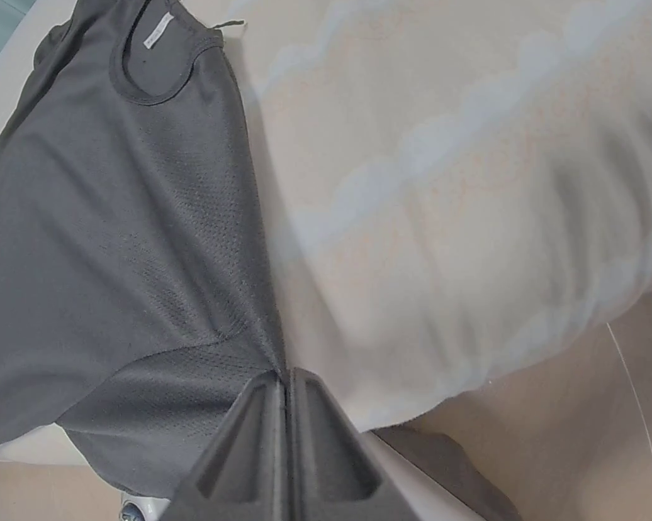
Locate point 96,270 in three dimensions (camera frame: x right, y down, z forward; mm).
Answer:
(-127, 9, 155)

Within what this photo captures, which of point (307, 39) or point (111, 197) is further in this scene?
point (111, 197)

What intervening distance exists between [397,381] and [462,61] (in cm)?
11.6

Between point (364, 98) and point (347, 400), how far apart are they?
113mm

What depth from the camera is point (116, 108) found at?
172 millimetres

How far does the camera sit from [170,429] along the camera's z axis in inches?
4.79

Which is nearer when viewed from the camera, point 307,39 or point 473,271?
point 473,271

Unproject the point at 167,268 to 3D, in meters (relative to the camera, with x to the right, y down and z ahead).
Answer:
(-0.068, 0.005, 0.132)

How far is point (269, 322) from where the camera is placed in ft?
0.368

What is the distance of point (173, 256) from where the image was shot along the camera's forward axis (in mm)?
132

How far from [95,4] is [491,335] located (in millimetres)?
430

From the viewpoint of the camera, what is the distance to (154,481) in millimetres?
137

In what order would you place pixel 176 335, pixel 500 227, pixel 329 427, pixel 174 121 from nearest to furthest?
pixel 329 427 → pixel 500 227 → pixel 176 335 → pixel 174 121

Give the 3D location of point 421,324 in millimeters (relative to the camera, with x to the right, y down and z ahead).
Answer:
(31, 21, 106)

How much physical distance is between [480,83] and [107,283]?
192mm

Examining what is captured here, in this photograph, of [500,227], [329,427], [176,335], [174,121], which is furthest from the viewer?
[174,121]

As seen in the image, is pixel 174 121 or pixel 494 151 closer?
pixel 494 151

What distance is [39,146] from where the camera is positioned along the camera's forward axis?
222 mm

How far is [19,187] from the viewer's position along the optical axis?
0.228 metres

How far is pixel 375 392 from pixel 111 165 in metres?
0.185

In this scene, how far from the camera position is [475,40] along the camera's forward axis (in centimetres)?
10.1

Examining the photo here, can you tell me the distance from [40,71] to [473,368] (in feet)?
1.632

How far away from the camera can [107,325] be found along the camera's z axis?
0.475 ft
